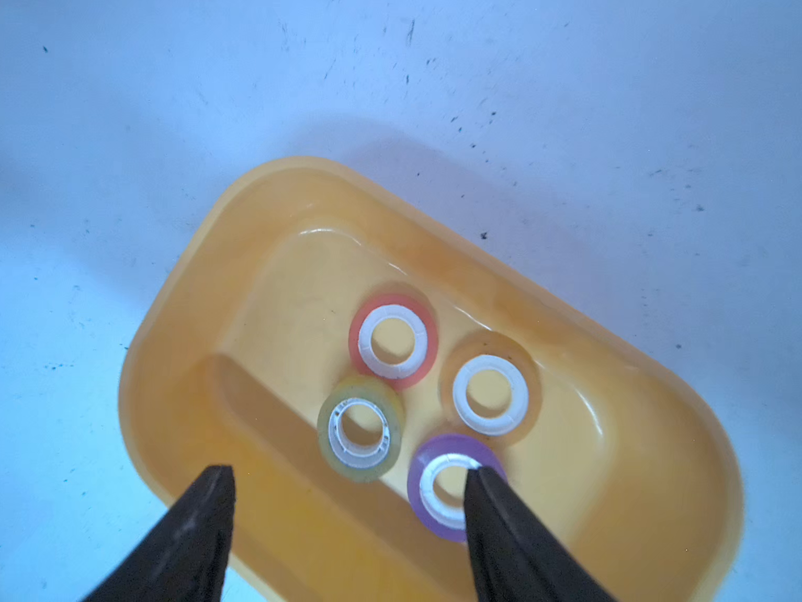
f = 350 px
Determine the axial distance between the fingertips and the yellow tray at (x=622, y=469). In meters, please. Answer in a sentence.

The yellow tray at (x=622, y=469) is 0.062 metres ahead.

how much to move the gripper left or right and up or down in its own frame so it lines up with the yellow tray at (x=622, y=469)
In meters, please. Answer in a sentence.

In the gripper's frame, pointing the fingers straight at the yellow tray at (x=622, y=469) calls for a shift of 0.135 metres right and 0.072 metres down.

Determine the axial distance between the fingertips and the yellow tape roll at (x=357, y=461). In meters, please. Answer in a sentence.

The yellow tape roll at (x=357, y=461) is 0.068 metres ahead.

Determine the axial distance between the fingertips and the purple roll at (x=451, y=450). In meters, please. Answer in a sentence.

The purple roll at (x=451, y=450) is 0.071 metres ahead.

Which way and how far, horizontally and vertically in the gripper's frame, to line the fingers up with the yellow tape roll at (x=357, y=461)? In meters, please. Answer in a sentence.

Aligning the claw with the yellow tape roll at (x=357, y=461) in the tool frame takes 0.003 metres left and 0.075 metres down.

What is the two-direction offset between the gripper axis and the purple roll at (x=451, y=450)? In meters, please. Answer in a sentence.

The in-plane displacement from the gripper axis to the purple roll at (x=451, y=450) amounts to 0.048 metres right and 0.071 metres down.

